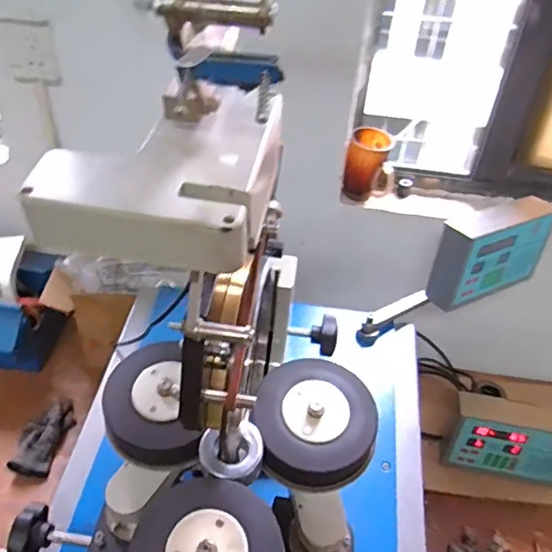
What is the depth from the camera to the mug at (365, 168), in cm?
101.5
